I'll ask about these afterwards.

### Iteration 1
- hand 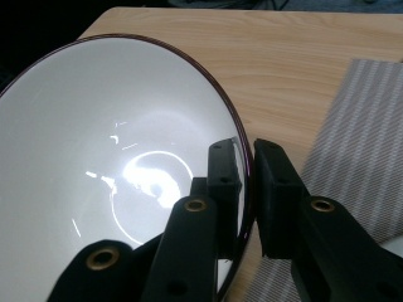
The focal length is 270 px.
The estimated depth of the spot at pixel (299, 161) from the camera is 0.243 m.
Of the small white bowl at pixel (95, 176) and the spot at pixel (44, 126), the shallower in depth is the spot at pixel (44, 126).
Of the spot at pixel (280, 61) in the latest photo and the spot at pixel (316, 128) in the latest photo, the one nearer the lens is the spot at pixel (316, 128) in the latest photo.
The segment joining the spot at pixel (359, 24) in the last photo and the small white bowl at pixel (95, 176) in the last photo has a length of 0.333 m.

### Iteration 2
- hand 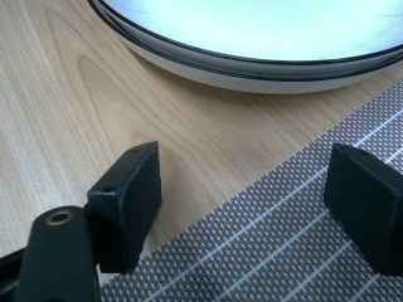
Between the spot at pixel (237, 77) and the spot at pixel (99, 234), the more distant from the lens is the spot at pixel (237, 77).
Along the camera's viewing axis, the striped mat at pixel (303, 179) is 0.107 m out.
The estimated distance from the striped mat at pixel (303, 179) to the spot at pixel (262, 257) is 0.035 m.

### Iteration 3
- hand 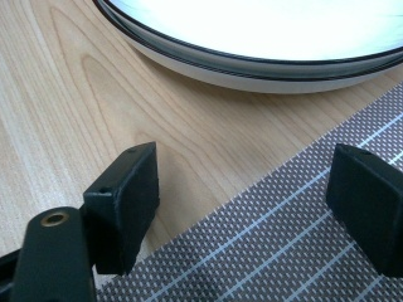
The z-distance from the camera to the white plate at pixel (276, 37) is 0.135 m.
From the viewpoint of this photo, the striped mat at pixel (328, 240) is 0.095 m away.
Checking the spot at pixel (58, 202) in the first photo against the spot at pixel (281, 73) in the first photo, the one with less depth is the spot at pixel (58, 202) in the first photo.

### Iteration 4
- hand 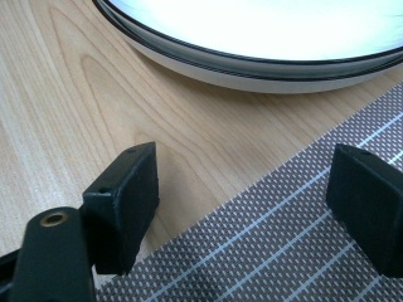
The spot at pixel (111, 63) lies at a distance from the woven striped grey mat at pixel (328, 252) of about 0.130 m.
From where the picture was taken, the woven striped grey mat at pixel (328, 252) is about 0.093 m away.
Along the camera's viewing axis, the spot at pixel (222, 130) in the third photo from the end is 0.120 m out.
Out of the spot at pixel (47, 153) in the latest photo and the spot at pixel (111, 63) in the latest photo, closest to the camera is the spot at pixel (47, 153) in the latest photo.
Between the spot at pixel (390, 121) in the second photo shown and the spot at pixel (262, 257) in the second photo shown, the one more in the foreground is the spot at pixel (262, 257) in the second photo shown.
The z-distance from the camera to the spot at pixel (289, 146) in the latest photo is 0.115 m.
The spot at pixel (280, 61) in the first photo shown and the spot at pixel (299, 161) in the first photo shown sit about 0.140 m from each other.
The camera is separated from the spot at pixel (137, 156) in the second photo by 0.084 m.
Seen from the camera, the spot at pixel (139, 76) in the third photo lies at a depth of 0.137 m.
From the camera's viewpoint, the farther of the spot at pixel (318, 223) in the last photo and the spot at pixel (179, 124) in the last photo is the spot at pixel (179, 124) in the last photo.
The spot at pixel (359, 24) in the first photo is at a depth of 0.309 m.
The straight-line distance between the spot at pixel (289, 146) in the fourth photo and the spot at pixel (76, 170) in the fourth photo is 0.088 m.
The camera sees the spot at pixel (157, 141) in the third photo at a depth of 0.119 m.
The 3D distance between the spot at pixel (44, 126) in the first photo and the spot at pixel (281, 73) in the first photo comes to 0.256 m.
